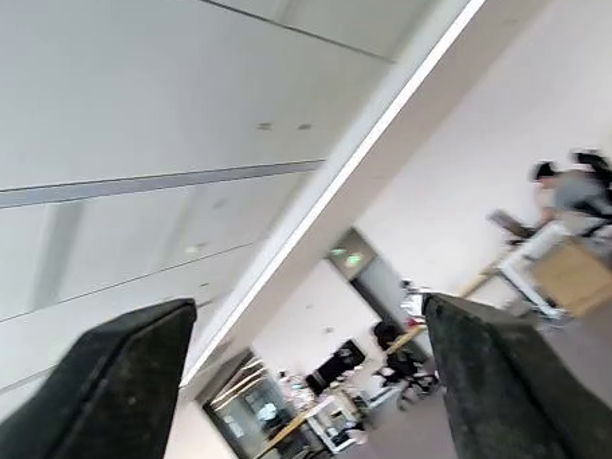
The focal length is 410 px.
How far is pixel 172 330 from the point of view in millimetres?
85

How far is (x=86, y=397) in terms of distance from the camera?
6.0 centimetres

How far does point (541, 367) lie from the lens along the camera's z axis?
0.063 meters

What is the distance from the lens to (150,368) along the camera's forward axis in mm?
75

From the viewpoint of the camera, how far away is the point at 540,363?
0.210 ft

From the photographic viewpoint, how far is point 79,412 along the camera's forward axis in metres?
0.058

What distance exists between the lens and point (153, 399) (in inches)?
2.93

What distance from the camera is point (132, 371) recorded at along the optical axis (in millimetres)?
69

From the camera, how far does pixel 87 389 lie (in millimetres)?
61

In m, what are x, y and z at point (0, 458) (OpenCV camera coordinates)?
(-0.040, 0.030, 0.052)
